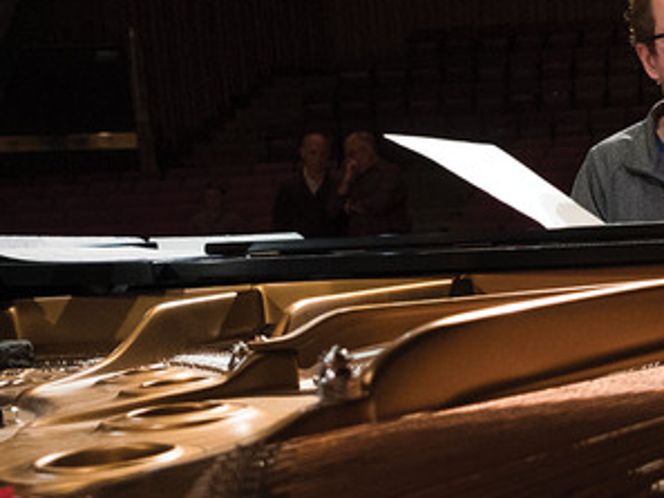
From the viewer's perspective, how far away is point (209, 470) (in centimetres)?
115

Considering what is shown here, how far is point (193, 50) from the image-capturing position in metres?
11.8

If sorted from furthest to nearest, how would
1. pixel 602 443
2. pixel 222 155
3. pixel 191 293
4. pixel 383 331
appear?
pixel 222 155 → pixel 191 293 → pixel 383 331 → pixel 602 443

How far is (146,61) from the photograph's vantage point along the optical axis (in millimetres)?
11467

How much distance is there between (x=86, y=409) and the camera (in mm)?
1523

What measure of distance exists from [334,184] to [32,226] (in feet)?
14.2

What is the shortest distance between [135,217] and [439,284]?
7.86 m

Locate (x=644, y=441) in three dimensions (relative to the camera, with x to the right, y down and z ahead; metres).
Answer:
(0.29, 0.18, 1.08)

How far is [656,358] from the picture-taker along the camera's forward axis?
163 centimetres

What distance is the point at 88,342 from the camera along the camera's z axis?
230 cm

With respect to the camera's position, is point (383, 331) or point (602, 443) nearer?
point (602, 443)

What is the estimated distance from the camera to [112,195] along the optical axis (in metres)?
10.2

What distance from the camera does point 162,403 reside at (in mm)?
1533

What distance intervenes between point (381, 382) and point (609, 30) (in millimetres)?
11011

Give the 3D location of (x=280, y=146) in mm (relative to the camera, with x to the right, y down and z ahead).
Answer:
(-377, -892, 11100)

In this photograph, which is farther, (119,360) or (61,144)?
(61,144)

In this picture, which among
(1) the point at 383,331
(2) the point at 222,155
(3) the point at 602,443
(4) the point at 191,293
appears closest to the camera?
(3) the point at 602,443

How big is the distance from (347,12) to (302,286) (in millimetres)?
11280

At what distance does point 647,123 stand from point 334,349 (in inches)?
81.5

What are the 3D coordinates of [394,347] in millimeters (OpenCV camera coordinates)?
(74, 113, 1390)

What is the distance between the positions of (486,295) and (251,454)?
83 cm

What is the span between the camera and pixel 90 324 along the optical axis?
2312 millimetres
